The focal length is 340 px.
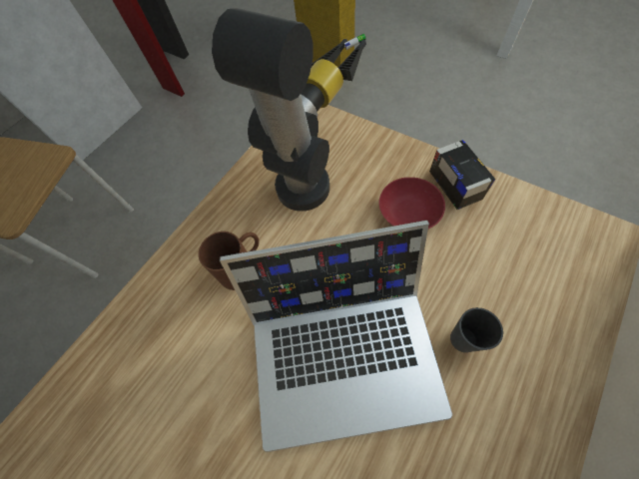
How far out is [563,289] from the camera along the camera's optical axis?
676mm

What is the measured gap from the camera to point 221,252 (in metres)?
0.728

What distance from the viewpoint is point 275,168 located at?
0.710 meters

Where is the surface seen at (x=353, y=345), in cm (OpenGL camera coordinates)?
(6.6, -20.3, -64.6)

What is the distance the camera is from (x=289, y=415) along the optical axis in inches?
23.65

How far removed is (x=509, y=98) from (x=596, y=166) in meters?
0.596

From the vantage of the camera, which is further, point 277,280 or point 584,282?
point 584,282

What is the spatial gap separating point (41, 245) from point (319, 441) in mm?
1381

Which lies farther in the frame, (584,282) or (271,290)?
(584,282)

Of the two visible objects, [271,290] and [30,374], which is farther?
[30,374]

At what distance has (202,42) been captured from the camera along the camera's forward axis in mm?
2442

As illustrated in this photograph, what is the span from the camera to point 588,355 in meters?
0.619

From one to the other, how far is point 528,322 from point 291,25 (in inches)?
25.86

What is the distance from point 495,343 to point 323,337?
298mm

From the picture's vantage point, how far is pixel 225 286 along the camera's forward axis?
0.721m

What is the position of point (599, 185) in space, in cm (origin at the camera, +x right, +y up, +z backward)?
(137.6, 26.7, -166.4)

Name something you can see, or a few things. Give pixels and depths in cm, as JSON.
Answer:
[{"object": "cup", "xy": [476, 331], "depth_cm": 63.4}, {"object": "box", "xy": [461, 175], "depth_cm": 72.4}, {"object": "bowl", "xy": [411, 202], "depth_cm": 79.0}, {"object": "laptop", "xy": [339, 336], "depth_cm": 65.6}]

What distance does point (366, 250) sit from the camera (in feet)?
1.839
